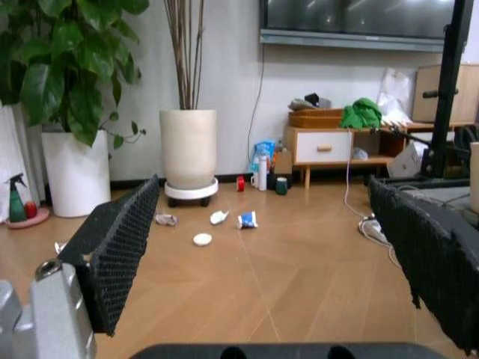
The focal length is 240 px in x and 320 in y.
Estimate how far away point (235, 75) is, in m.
2.040
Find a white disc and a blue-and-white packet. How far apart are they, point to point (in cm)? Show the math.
White disc: at (202, 239), depth ≈ 122.9 cm
Blue-and-white packet: at (247, 220), depth ≈ 136.5 cm
Offset across the image ≈ 24.1 cm
Depth offset = 136.5 − 122.9 = 13.6 cm
Total distance = √(offset across the image² + depth offset²) = √(24.1² + 13.6²) = 27.7 cm
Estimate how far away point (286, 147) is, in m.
2.085
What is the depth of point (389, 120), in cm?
202.7
